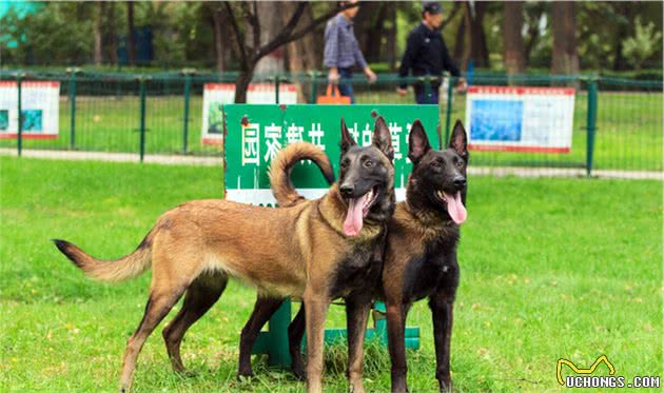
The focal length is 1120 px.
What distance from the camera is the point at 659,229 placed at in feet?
44.2

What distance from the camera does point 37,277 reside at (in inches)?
413

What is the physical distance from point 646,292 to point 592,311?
1.03 metres

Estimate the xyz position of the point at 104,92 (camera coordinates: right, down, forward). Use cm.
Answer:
(-425, -195, 2100)

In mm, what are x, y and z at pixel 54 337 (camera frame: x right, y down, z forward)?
(-2071, 1053, 8359)

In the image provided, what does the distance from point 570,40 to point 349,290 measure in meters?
31.3

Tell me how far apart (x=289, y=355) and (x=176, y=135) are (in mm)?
13478

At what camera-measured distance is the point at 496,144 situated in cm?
1798

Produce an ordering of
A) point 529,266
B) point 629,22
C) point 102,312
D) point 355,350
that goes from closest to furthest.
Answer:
point 355,350 < point 102,312 < point 529,266 < point 629,22

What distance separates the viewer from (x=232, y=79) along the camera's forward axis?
2214 centimetres

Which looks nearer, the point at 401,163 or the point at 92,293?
the point at 401,163

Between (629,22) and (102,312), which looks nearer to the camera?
(102,312)

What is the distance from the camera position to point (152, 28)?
60.4m

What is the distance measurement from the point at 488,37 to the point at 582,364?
2659 inches

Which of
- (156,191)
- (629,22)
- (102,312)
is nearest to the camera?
(102,312)

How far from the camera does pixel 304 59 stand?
31344 mm

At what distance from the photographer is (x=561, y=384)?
698 cm

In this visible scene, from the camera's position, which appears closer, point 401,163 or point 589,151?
point 401,163

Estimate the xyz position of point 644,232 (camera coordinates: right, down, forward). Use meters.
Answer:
(3.69, 0.42, 13.24)

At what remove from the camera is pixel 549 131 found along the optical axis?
17.8 metres

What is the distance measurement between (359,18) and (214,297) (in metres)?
39.2

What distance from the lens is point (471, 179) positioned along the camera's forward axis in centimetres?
1688

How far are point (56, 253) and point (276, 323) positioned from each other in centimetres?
475
